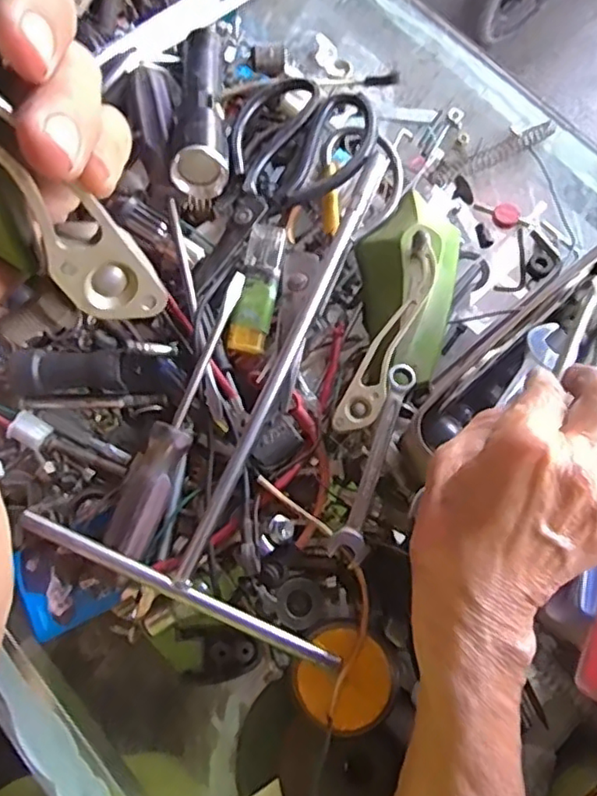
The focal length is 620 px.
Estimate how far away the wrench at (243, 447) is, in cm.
36.1
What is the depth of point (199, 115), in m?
0.39
